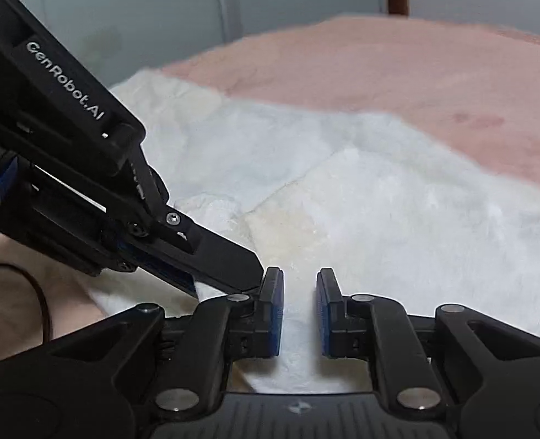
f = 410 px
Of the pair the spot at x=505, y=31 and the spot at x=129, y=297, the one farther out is the spot at x=505, y=31.
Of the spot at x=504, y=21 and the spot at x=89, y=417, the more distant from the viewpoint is the spot at x=504, y=21.
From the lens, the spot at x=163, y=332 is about 9 cm away.
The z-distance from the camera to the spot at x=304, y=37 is 66 cm.
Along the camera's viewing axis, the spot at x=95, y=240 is 19 cm out.
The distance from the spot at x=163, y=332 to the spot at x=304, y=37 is 67 cm.
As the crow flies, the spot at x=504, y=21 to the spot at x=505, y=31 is 83 cm.
